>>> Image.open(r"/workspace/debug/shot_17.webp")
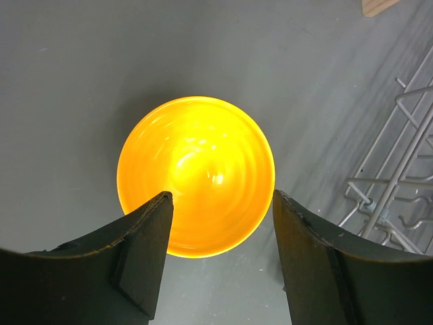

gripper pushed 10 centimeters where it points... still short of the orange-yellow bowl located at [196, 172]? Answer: No
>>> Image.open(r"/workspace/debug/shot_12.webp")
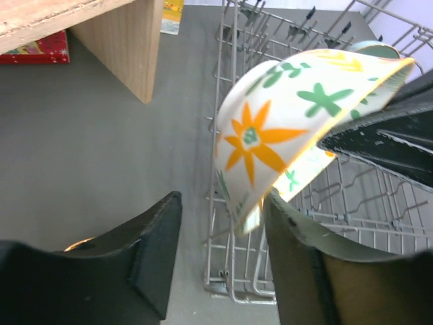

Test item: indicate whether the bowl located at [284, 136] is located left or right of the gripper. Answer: Right
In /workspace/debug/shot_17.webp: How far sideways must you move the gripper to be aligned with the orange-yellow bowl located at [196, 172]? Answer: 2.3 centimeters to the left
